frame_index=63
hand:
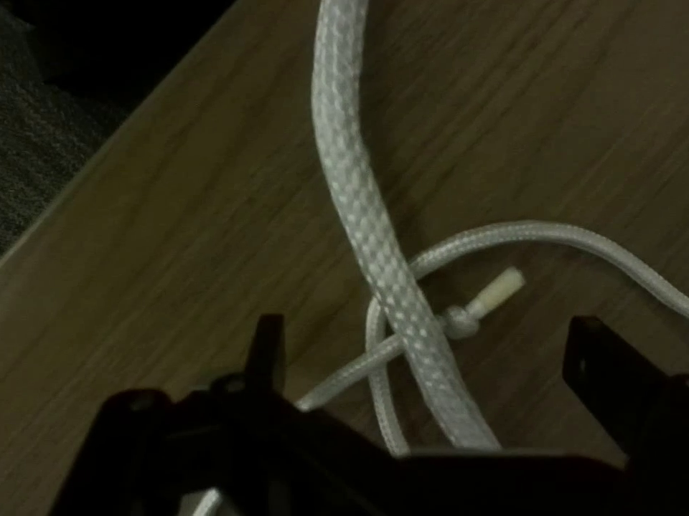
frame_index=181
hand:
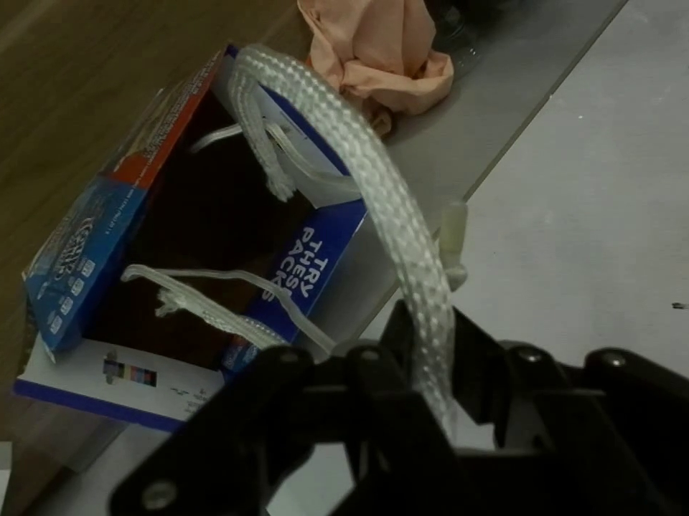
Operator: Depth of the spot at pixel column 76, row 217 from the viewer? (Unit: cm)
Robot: 44.1 centimetres
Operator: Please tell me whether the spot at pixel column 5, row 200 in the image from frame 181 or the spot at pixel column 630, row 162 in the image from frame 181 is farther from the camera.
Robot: The spot at pixel column 5, row 200 in the image from frame 181
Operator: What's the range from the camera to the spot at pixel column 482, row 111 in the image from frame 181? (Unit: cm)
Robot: 58.4 centimetres
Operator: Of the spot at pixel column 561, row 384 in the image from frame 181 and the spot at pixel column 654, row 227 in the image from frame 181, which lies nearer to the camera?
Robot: The spot at pixel column 561, row 384 in the image from frame 181
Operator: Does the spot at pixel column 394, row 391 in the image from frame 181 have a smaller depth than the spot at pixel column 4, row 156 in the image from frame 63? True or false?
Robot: True
